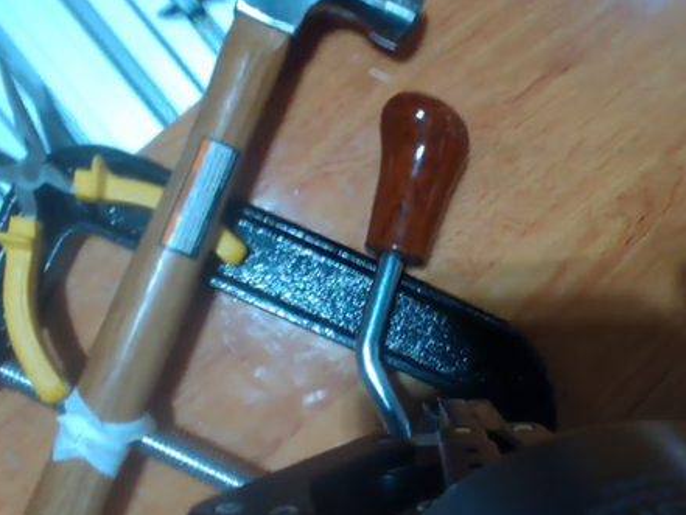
Can you estimate how far the surface at x=427, y=67 is from the surface at x=16, y=170 (meters)? -> 0.210 meters
Less than 0.4 meters between the lens and the surface at x=16, y=170? -> Yes
Find the distance between the surface at x=469, y=246 and the surface at x=263, y=465. Answer in meters. -> 0.154 meters
Checking: how far is the surface at x=427, y=67 from my camera right now (meters)? -> 0.366 meters
Measure how far the surface at x=495, y=179 and the surface at x=210, y=262 are from each other. Answer in meters. -> 0.151 meters
How far back from the lens is the surface at x=263, y=465 (meters)? -> 0.361 meters
Is the surface at x=495, y=179 nearer than 0.5 meters to the camera or not? -> Yes
The surface at x=185, y=419 — depth (meters)? -> 0.363 meters
